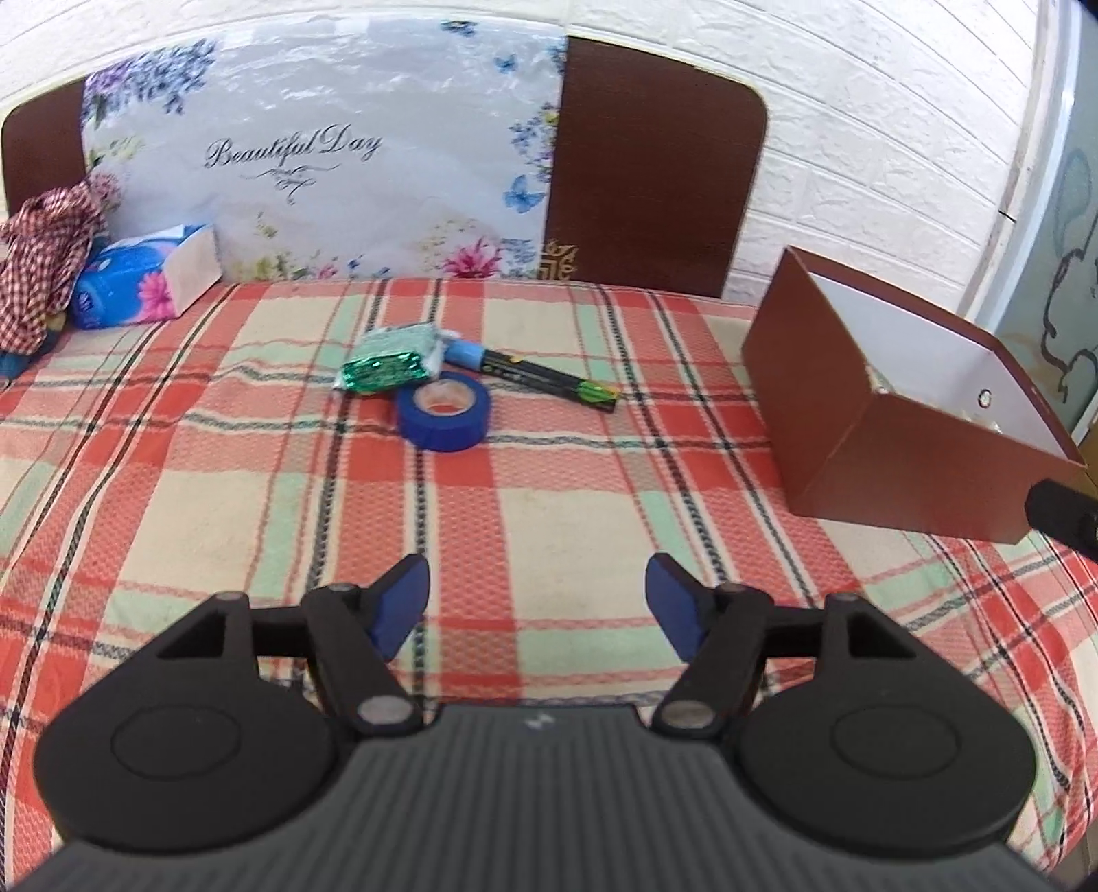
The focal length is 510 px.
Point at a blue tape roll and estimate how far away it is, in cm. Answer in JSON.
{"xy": [440, 416], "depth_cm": 29.6}
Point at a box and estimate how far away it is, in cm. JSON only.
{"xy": [138, 280], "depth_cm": 33.2}
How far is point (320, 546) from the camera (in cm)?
23.5
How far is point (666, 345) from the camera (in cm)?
42.3
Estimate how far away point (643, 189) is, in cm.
45.2
